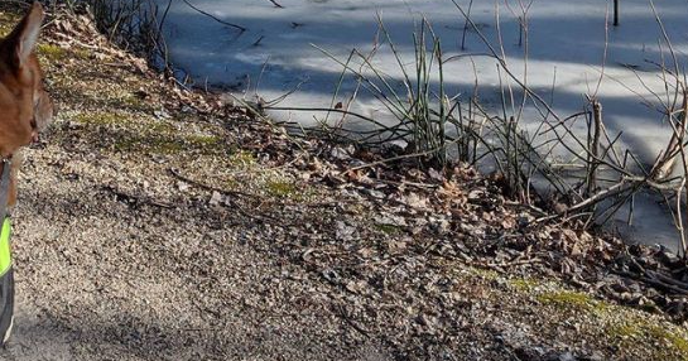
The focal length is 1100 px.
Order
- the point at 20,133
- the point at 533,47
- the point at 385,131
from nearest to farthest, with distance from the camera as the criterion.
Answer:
the point at 20,133, the point at 385,131, the point at 533,47

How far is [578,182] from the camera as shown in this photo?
17.2ft

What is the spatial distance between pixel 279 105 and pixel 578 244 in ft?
6.41

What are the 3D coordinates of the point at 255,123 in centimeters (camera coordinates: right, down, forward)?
(-44, -29, 544)

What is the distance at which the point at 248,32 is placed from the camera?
6.85m

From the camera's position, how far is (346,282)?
392cm

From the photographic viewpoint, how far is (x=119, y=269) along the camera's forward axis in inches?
152

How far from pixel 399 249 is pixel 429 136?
3.56ft

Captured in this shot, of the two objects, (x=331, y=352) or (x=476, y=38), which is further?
(x=476, y=38)

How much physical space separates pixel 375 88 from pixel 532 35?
154cm

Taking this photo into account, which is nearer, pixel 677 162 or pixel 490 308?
pixel 490 308

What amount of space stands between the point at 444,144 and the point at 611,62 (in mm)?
1705

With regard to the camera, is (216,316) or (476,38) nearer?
(216,316)

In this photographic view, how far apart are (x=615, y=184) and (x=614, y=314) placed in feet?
4.11

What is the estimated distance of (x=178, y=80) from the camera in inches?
242

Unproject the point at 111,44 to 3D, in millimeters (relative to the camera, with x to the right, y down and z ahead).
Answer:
(-1320, -772, 6134)

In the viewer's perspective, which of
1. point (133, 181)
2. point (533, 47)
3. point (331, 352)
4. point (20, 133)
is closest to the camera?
point (20, 133)

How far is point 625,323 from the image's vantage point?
12.6ft

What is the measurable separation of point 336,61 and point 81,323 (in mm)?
2939

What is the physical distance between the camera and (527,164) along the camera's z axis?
5.36 m

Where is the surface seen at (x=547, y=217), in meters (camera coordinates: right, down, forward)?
(0.83, 0.15, 4.61)

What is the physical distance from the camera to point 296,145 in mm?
5161

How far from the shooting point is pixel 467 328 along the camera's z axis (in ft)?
12.2
